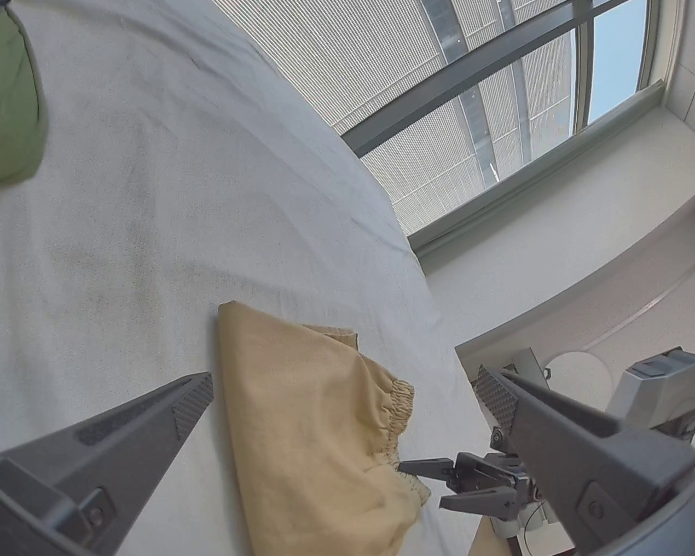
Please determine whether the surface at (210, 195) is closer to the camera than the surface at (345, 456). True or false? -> false
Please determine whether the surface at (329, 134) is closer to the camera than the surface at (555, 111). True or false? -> true
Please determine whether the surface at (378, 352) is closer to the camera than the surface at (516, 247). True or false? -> true
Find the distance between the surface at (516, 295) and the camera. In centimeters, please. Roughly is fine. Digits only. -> 179
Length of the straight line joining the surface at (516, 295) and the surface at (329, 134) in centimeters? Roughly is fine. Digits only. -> 161
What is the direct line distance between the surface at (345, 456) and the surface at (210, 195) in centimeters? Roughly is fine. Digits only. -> 29
